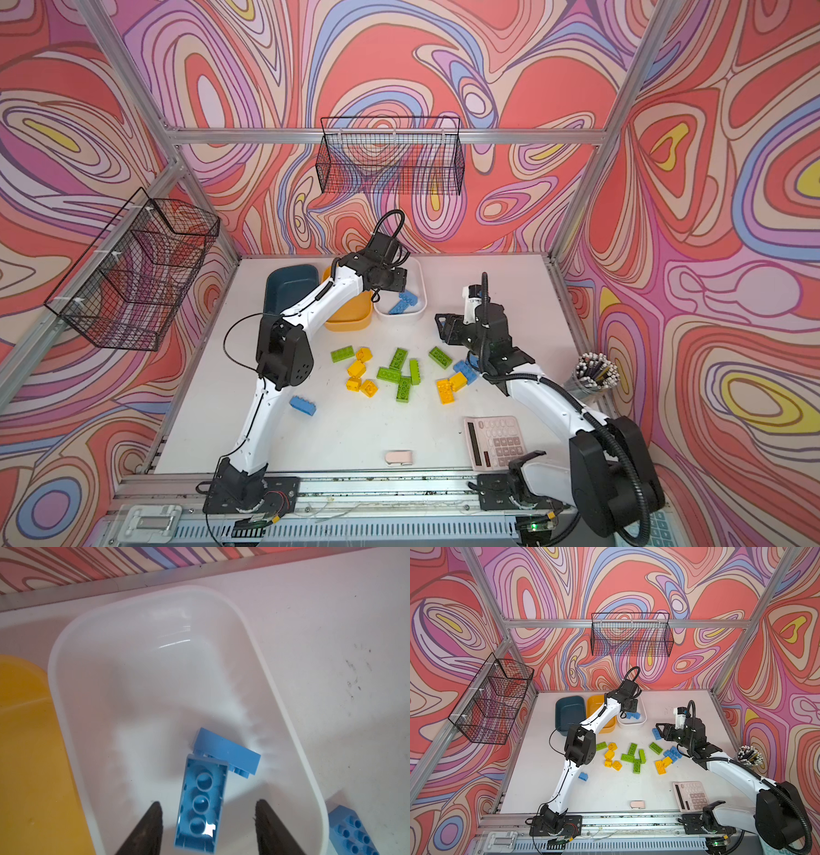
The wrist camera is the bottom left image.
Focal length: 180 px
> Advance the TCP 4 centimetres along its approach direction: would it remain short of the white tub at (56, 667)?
Yep
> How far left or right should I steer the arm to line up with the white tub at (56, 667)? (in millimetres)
Left: 110 millimetres
